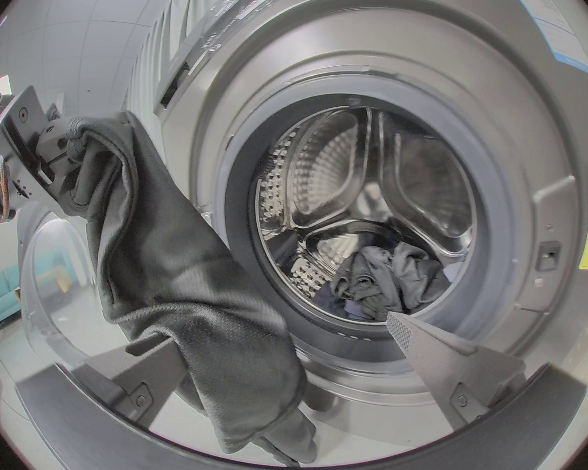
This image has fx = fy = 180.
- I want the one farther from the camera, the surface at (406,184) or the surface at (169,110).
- The surface at (406,184).
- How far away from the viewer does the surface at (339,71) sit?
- It's 101 millimeters away.
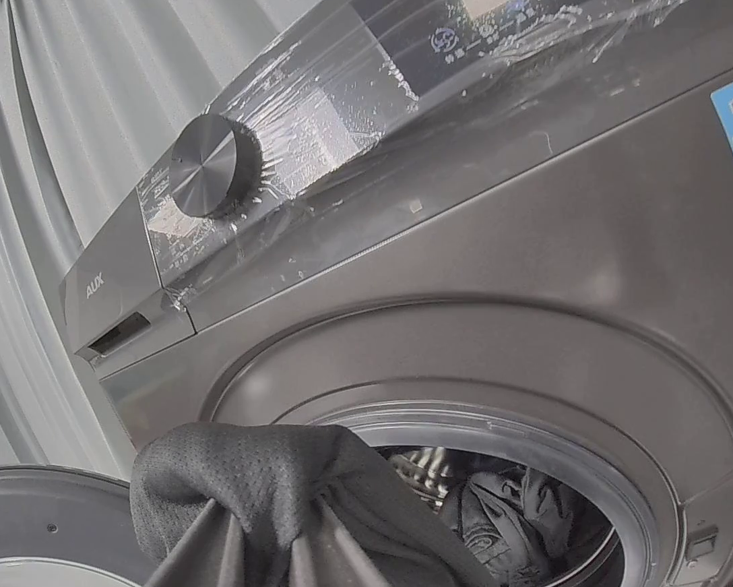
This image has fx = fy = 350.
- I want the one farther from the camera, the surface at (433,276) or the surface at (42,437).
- The surface at (42,437).
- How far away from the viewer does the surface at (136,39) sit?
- It's 694 millimeters away.
